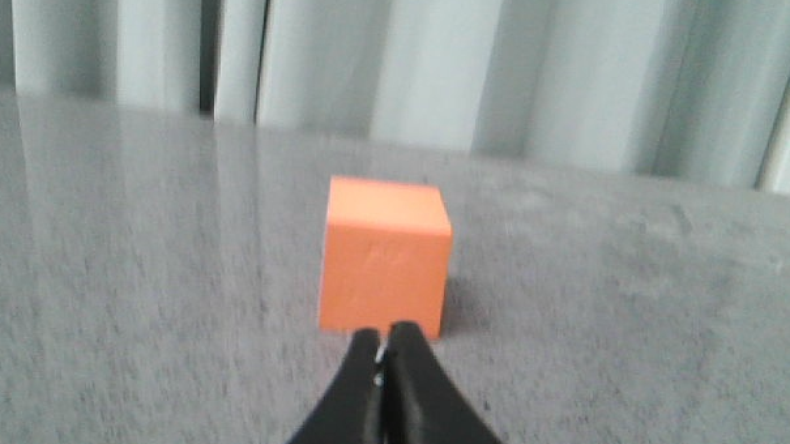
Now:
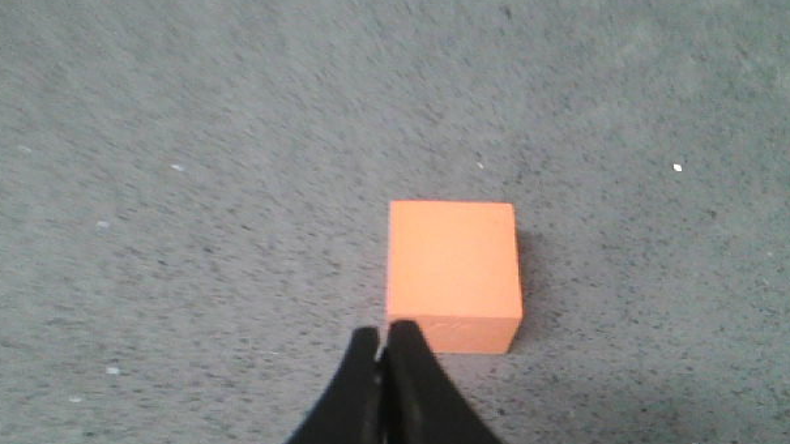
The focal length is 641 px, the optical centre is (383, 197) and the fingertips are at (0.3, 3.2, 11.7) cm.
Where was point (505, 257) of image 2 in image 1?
[436, 211]
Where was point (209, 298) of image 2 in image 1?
[134, 291]
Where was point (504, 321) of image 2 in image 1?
[436, 242]
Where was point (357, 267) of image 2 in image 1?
[289, 281]
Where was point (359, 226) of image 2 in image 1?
[293, 258]
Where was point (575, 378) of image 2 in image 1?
[511, 359]
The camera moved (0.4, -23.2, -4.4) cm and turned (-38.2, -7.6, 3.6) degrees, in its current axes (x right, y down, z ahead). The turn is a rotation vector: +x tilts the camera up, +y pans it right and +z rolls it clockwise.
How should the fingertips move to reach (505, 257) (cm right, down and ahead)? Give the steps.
Same point in image 1: (436, 211)
Lens distortion: small
Corrected for the turn = (436, 211) rotated by (38.2, 7.6, -3.6) degrees = (536, -300)
Parallax in y = -300 − 257 = -557 px
Pixels from centre = -300 − 197 = -497 px
Depth = (focal length × move down − pixels from centre × move ahead) / parallax = (641 × (-23.2) − (-497) × (-4.4)) / (-557) = (-14871.2 − 2186.8) / (-557) = -17058 / (-557) = 30.6 cm
Right of the camera = (x − centre x) × depth / focal length = (505 − 383) × 30.6 / 641 = 5.8 cm
Down from the camera = (y − centre y) × depth / focal length = (257 − 197) × 30.6 / 641 = 2.9 cm
From the fingertips = (right, down, depth) − fingertips = (5.8, 2.9, 30.6) − (0.3, 3.2, 11.7) = (5.5, -0.3, 18.9) cm
If I closed now, would that point be between the fingertips? no
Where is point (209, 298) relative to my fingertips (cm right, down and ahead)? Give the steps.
Same point in image 1: (134, 291)
Lens distortion: small
Corrected for the turn = (134, 291) rotated by (38.2, 7.6, -3.6) degrees = (197, -150)
Parallax in y = -150 − 298 = -448 px
Pixels from centre = -150 − 197 = -347 px
Depth = (focal length × move down − pixels from centre × move ahead) / parallax = (641 × (-23.2) − (-347) × (-4.4)) / (-448) = (-14871.2 − 1526.8) / (-448) = -16398 / (-448) = 36.6 cm
Right of the camera = (x − centre x) × depth / focal length = (209 − 383) × 36.6 / 641 = -9.9 cm
Down from the camera = (y − centre y) × depth / focal length = (298 − 197) × 36.6 / 641 = 5.8 cm
From the fingertips = (right, down, depth) − fingertips = (-9.9, 5.8, 36.6) − (0.3, 3.2, 11.7) = (-10.2, 2.6, 24.9) cm
If I closed now, would that point be between the fingertips? no
